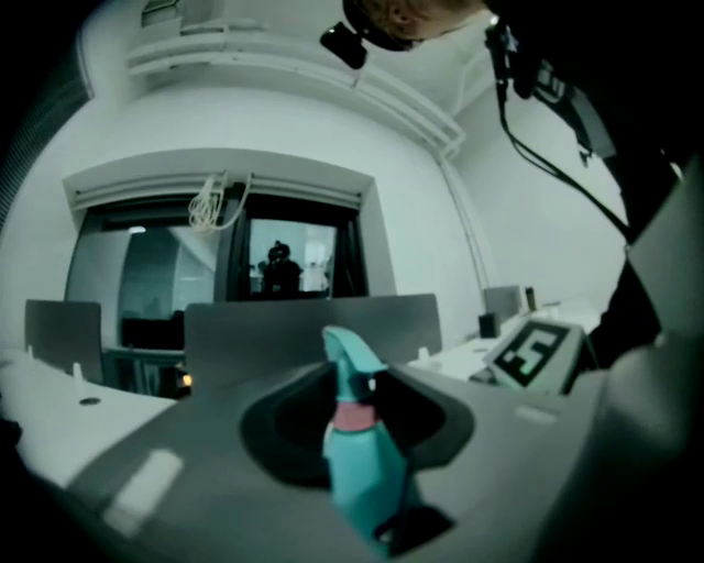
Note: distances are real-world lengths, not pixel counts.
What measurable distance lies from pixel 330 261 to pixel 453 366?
0.995m

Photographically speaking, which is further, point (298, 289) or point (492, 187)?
point (492, 187)

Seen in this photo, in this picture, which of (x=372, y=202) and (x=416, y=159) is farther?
(x=416, y=159)

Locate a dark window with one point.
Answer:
(165, 296)

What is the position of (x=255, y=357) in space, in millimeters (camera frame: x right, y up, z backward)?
(-229, -179, -334)

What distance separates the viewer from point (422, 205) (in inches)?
43.58

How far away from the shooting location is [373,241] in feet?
3.080

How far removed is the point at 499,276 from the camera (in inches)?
52.59

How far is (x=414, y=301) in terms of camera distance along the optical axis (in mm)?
548

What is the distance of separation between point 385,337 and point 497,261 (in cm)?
164.1

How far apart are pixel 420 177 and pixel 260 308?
1.534 m

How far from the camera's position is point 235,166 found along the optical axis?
2.155 ft

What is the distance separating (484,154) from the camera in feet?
4.213

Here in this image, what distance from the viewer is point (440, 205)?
1261 mm

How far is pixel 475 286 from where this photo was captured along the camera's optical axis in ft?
3.984

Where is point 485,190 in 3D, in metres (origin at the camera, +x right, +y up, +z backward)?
(1.410, 0.974, -1.371)

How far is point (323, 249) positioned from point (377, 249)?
46.1 cm
